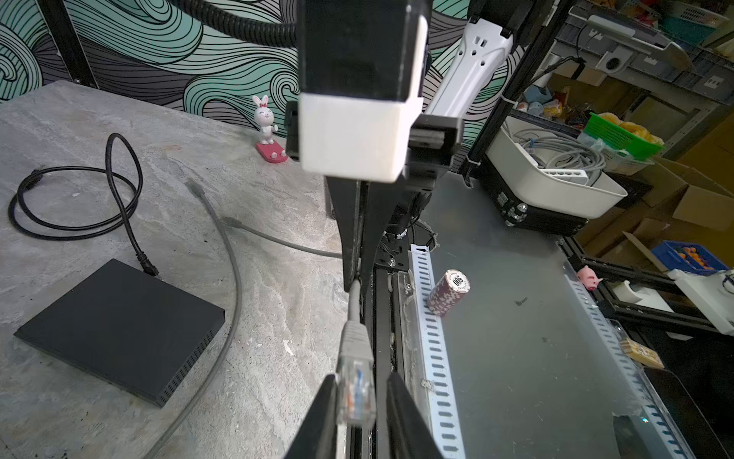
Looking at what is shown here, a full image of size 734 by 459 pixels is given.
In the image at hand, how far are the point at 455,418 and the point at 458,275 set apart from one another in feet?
0.57

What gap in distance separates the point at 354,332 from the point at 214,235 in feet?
1.29

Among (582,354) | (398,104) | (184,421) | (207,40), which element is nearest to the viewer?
(398,104)

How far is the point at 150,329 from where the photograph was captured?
287mm

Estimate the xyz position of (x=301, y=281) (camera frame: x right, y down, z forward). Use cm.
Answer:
(-9.4, 6.7, 40.2)

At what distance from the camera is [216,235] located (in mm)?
419

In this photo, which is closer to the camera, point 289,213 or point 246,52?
point 289,213

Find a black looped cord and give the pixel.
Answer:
(72, 198)

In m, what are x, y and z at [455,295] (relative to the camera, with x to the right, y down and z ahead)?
(0.139, 0.082, 0.379)

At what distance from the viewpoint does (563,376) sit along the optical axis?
407 millimetres

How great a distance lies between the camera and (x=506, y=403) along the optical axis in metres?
0.36

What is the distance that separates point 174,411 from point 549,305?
61.1cm

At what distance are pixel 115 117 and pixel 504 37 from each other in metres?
0.74

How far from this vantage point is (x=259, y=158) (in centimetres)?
57.9

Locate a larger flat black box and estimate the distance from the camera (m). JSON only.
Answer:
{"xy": [119, 330], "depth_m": 0.279}

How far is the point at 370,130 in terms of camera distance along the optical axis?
0.07 meters

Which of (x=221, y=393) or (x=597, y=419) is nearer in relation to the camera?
(x=221, y=393)

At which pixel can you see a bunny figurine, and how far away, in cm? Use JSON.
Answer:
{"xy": [265, 123], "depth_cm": 56.2}

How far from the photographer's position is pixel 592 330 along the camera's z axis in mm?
490

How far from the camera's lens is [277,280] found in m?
0.39
